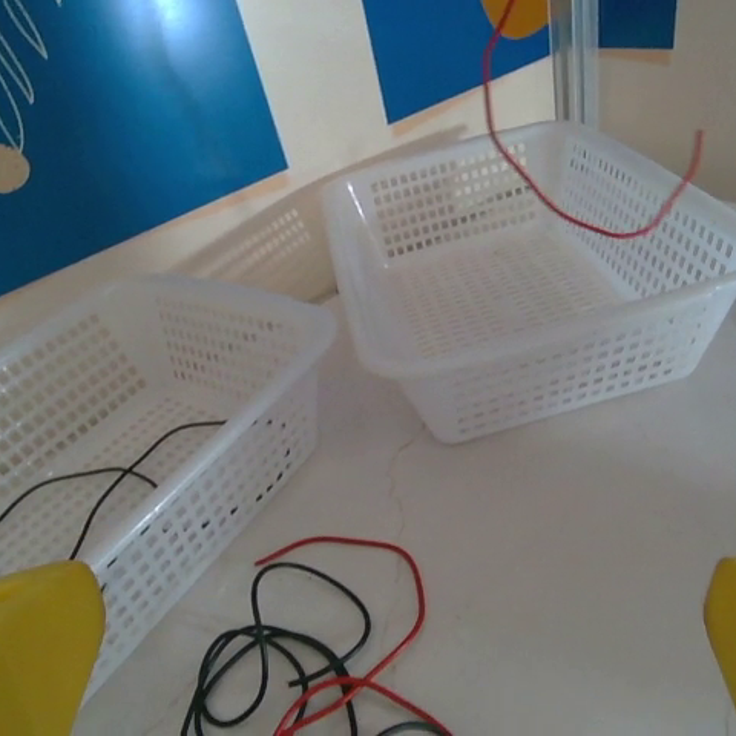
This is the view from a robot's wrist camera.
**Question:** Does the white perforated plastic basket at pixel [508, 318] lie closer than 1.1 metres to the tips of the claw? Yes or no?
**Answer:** yes

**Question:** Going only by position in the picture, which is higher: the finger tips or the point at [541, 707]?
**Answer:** the finger tips

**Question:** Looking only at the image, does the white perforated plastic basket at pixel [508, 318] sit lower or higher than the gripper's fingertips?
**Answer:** higher

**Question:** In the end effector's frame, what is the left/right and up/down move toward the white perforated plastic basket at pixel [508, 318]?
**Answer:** right: 0.096 metres, down: 0.116 metres

